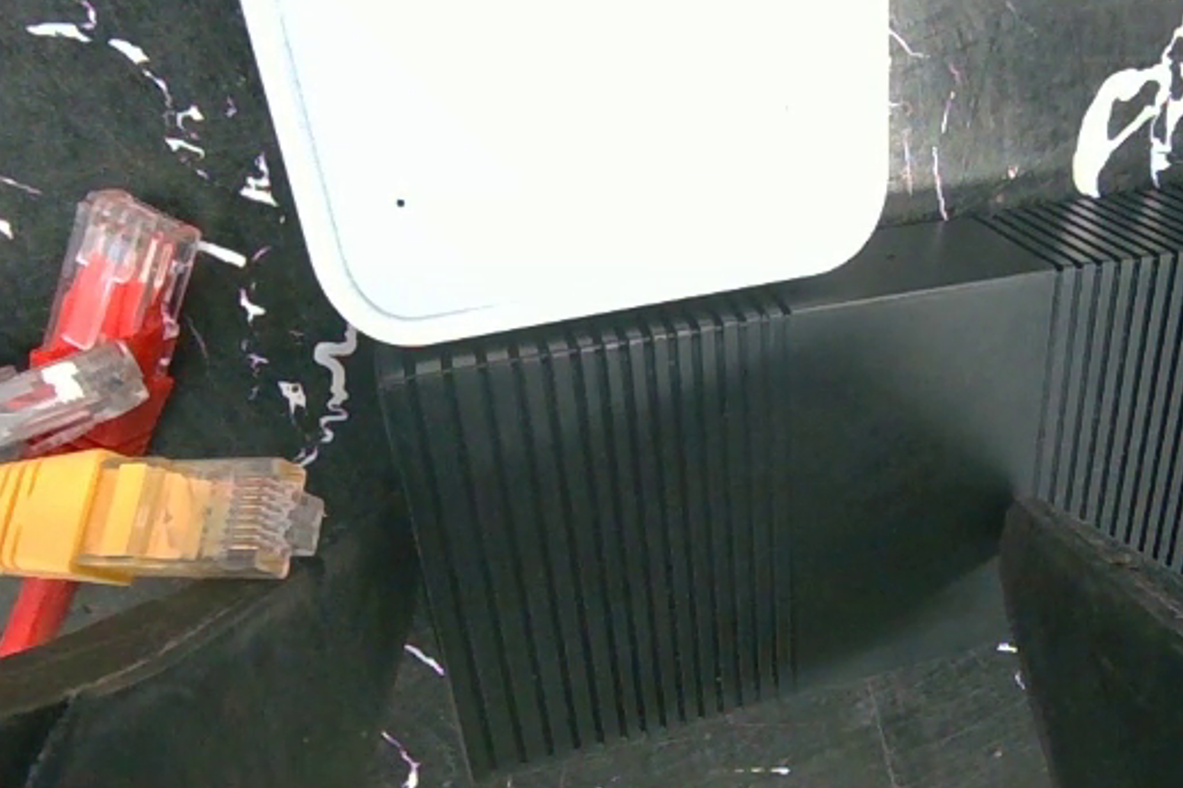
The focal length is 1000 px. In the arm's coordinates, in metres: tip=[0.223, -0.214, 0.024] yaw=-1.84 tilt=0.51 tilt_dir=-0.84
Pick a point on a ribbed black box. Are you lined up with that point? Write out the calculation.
Ribbed black box: pixel (715, 474)
Spot straight below the gripper: (706, 515)
Offset right in the picture ~ -0.002 m
Offset up in the picture ~ 0.014 m
Picture right, in the arm's axes = (cos(yaw), sin(yaw)) = (cos(-1.84), sin(-1.84)) = (-0.266, -0.964)
Picture up, in the arm's axes = (-sin(yaw), cos(yaw)) = (0.964, -0.266)
Move = offset right * picture right + offset up * picture up = -0.002 * (-0.266, -0.964) + 0.014 * (0.964, -0.266) = (0.014, -0.002) m
Goal = tip + move = (0.223, -0.214) + (0.014, -0.002) = (0.237, -0.216) m
Distance to move = sqrt(0.014**2 + (-0.002)**2) = 0.014 m
Lined up (within 0.02 m)? 0.014 < 0.02, so yes
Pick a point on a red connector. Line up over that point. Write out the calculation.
Red connector: pixel (134, 249)
Spot straight below the gripper: (706, 515)
Offset right in the picture ~ -0.068 m
Offset up in the picture ~ 0.047 m
Picture right, in the arm's axes = (cos(yaw), sin(yaw)) = (cos(-1.84), sin(-1.84)) = (-0.266, -0.964)
Picture up, in the arm's axes = (-sin(yaw), cos(yaw)) = (0.964, -0.266)
Move = offset right * picture right + offset up * picture up = -0.068 * (-0.266, -0.964) + 0.047 * (0.964, -0.266) = (0.063, 0.053) m
Goal = tip + move = (0.223, -0.214) + (0.063, 0.053) = (0.286, -0.161) m
Distance to move = sqrt(0.063**2 + 0.053**2) = 0.082 m
Lined up to begin with (within 0.02 m)? 0.082 >= 0.02, so no
